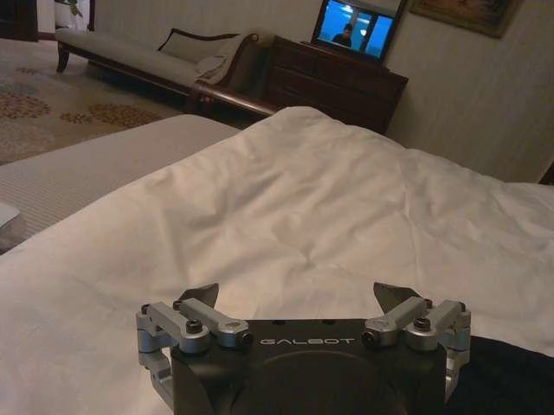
Camera distance of the spot at pixel (x=508, y=98)? I'd estimate 304 cm.
Estimate the depth separation of the spot at pixel (x=291, y=15) relative to the spot at pixel (x=197, y=197). 265 cm farther.
For this image, determine the depth of the spot at pixel (x=230, y=14). I'd say 329 cm.
How far does the camera sit from the spot at pixel (x=209, y=268)? Approximately 42 cm.
Estimate the camera's range to the spot at pixel (x=148, y=119). Estimated at 271 cm.
Estimate the distance between the camera and the spot at pixel (x=248, y=37). Estimated at 265 cm.
